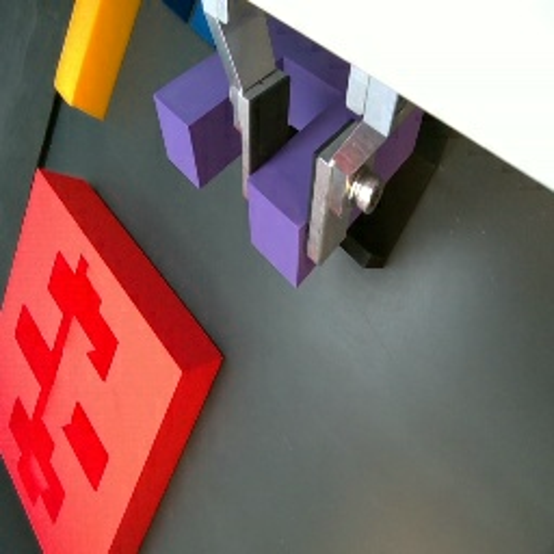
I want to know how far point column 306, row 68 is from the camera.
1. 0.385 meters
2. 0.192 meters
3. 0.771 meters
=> 2
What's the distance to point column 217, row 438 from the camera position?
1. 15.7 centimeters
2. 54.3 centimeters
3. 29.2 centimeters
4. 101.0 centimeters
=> 3
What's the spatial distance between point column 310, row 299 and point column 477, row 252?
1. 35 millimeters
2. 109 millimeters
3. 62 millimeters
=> 2
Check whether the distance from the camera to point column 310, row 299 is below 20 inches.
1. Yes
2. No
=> 1
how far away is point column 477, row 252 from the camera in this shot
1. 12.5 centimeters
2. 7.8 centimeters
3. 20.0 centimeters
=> 3
